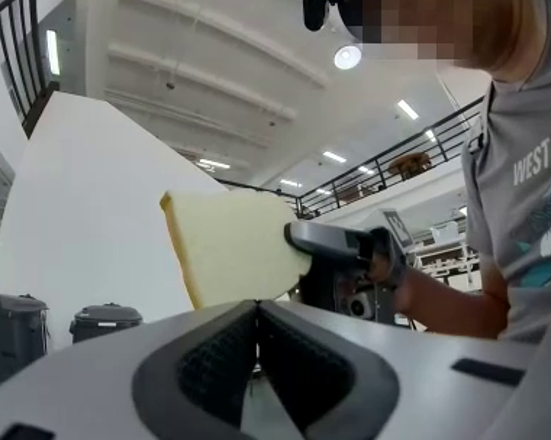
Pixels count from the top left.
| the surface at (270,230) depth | 0.23 meters |
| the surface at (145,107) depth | 4.69 meters |
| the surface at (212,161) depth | 6.95 meters |
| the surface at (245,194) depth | 0.22 meters |
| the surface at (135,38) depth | 3.12 meters |
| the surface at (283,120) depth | 5.91 meters |
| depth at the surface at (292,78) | 4.77 meters |
